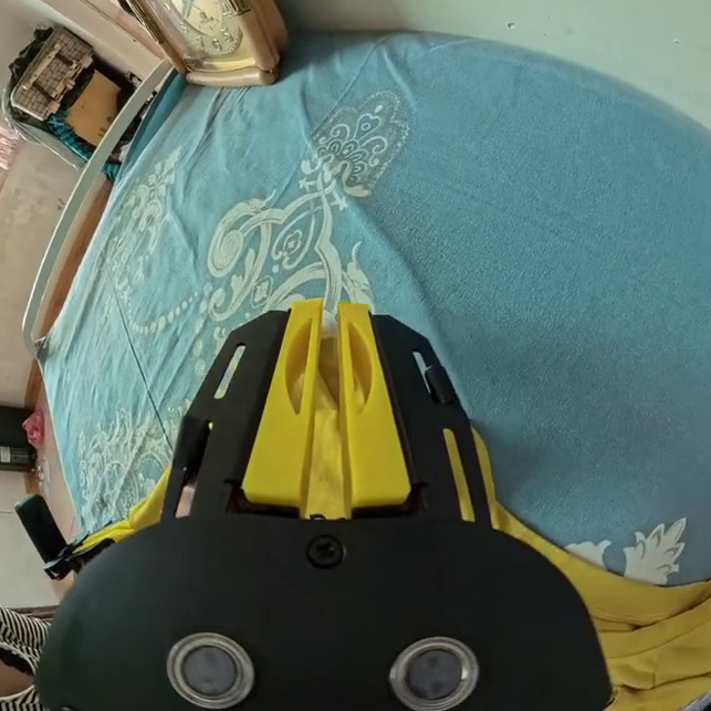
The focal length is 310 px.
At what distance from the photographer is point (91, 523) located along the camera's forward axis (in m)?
0.46

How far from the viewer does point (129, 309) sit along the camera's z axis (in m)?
0.46

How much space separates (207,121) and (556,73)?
0.59 m

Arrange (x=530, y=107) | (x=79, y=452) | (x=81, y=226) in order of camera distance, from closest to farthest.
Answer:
(x=530, y=107) < (x=79, y=452) < (x=81, y=226)

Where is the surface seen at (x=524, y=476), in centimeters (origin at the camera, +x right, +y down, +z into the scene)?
(12.1, 8.8, 19.8)

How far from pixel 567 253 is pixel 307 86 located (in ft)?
1.33

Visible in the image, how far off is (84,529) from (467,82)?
1.03 meters

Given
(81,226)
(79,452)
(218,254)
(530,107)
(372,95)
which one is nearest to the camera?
(530,107)

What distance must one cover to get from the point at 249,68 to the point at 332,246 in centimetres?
41.8

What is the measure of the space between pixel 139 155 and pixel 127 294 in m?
0.43

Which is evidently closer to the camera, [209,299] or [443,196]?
[443,196]

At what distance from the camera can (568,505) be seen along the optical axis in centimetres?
18.1

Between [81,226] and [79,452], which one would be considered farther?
[81,226]

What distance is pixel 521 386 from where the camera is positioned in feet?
0.68

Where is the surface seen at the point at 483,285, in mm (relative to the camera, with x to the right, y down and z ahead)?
(100, -51, 224)

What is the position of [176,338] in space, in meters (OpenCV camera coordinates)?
(-0.251, -0.018, 0.389)

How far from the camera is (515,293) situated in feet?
0.70

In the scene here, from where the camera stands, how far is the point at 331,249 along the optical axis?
0.29m

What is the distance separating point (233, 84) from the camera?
0.41 meters

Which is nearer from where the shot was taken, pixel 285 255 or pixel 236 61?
pixel 285 255

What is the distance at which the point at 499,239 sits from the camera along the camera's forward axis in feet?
0.72

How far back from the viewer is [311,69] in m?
0.33

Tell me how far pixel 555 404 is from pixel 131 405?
1.837 feet
